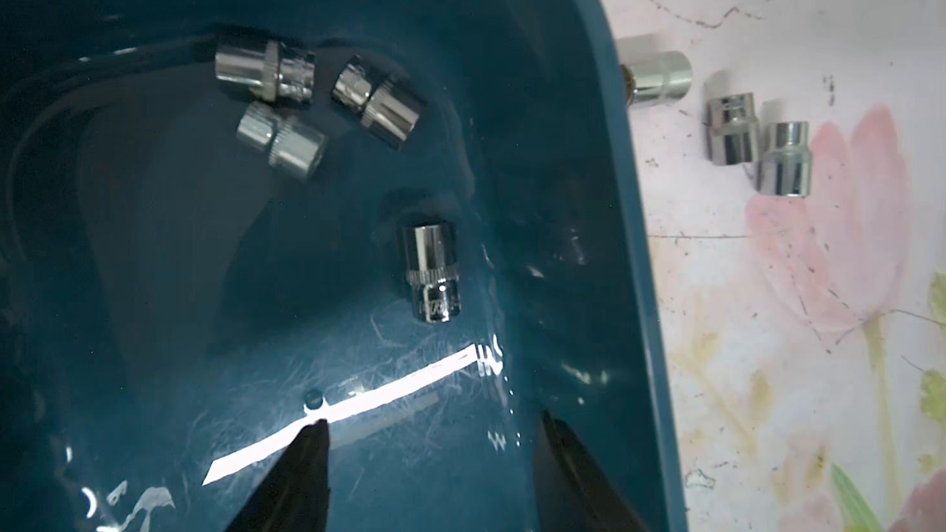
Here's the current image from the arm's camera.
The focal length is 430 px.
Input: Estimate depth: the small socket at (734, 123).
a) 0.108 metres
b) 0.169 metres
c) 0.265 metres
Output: b
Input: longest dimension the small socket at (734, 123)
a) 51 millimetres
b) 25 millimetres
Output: b
